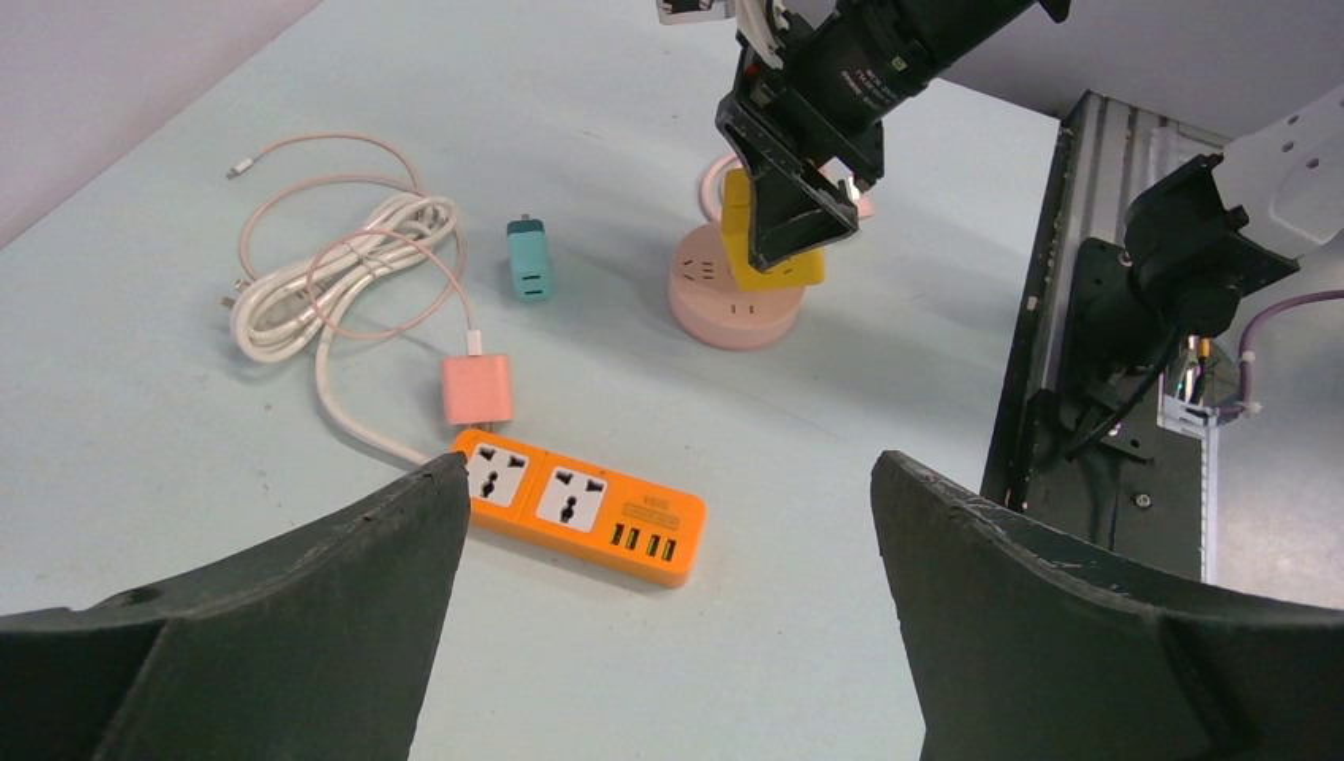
Which of the teal charger or the pink charger block located at (477, 387) survives longer if the picture is cropped downward from its top? The pink charger block
Cutting away the image from the top down, is the teal charger gone before the pink charger block located at (477, 387)? Yes
